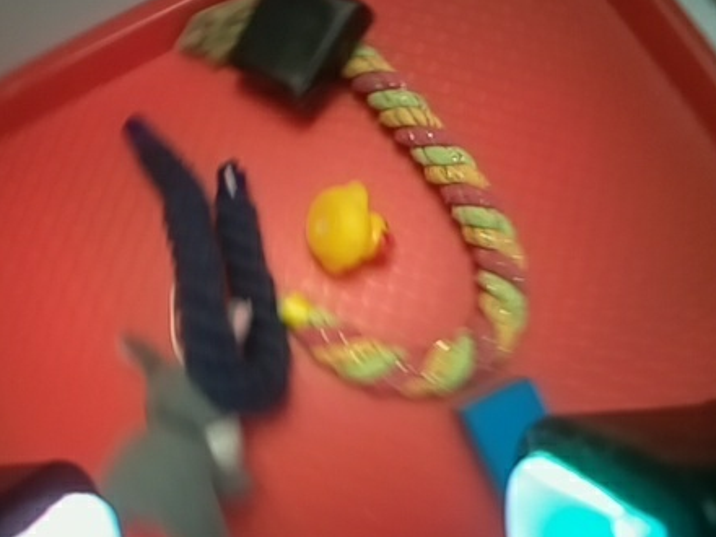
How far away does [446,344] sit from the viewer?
0.209m

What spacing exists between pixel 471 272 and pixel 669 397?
0.310ft

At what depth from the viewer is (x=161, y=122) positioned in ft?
0.775

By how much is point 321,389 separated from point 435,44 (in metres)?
0.164

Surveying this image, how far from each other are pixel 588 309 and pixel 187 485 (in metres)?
0.169

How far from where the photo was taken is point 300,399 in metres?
0.209

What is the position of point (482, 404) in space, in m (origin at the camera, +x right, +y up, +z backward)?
(0.047, -0.051, -0.203)

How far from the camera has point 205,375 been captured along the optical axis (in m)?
0.175

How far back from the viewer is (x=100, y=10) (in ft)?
0.791

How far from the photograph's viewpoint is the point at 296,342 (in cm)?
21.3

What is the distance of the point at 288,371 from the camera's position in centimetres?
20.0

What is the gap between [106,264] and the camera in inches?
8.66

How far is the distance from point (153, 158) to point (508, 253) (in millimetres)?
149

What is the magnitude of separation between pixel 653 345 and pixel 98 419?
22.8cm

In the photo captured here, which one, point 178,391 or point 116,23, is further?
point 116,23

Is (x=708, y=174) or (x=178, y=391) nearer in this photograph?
(x=178, y=391)

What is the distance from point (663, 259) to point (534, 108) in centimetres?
8.6

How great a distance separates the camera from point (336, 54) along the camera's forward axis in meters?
0.221

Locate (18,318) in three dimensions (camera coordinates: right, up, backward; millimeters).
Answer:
(-143, -20, -213)

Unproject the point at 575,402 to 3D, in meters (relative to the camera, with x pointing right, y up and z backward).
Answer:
(0.087, -0.053, -0.213)
